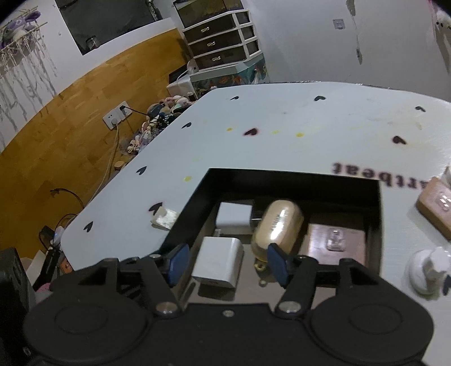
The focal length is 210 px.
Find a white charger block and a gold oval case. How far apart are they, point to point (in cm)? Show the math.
White charger block: at (218, 263), depth ≈ 20.5 cm
Gold oval case: at (279, 225), depth ≈ 19.9 cm
Offset in the image plane ≈ 7.1 cm
Depth offset = 20.5 − 19.9 = 0.6 cm
Straight-line distance = √(offset in the image plane² + depth offset²) = √(7.1² + 0.6²) = 7.1 cm
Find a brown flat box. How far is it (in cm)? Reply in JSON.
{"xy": [335, 242], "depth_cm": 18.8}
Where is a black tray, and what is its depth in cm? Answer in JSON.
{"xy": [186, 217], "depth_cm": 22.4}
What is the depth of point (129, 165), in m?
0.499
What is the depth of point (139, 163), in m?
0.481
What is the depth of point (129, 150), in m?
0.980
